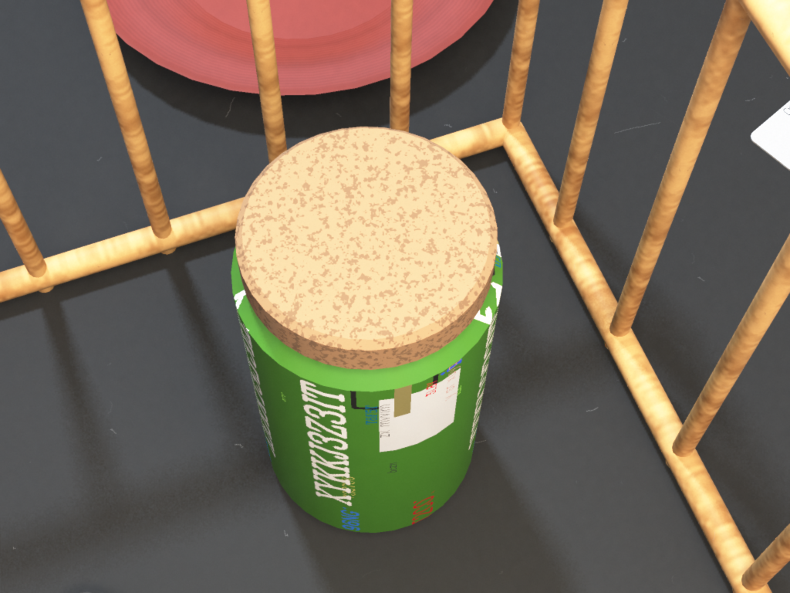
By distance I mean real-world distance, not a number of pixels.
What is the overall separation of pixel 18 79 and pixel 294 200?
250 mm

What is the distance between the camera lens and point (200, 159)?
49.8 cm

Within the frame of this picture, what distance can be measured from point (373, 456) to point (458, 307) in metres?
0.070

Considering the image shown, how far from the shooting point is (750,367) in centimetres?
45.5

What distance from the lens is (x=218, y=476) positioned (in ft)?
1.417

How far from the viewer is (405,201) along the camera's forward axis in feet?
1.043

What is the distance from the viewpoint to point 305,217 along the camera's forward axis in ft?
1.034

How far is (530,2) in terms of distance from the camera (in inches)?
16.79

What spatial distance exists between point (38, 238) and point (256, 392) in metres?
0.157

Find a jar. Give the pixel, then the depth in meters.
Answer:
(368, 321), 0.301 meters

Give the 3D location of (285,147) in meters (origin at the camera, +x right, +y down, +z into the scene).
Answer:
(-0.040, -0.055, 0.447)

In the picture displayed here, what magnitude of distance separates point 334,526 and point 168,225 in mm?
131

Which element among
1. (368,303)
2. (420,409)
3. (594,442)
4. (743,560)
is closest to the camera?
(368,303)

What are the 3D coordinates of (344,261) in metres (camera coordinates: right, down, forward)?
(-0.013, -0.009, 0.309)

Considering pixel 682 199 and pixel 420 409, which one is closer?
pixel 420 409

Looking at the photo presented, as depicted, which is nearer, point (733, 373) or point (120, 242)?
point (733, 373)

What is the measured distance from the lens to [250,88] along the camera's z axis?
492 millimetres

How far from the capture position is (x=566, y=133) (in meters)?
0.506
